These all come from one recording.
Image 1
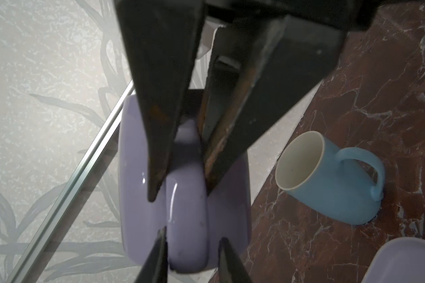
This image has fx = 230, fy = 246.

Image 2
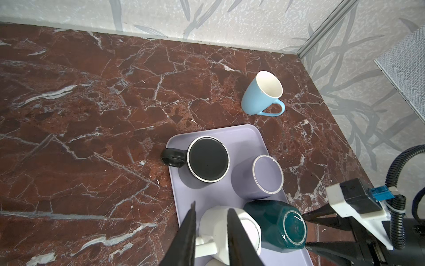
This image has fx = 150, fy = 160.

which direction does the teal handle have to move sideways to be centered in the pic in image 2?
left
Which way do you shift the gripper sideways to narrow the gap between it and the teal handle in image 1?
right
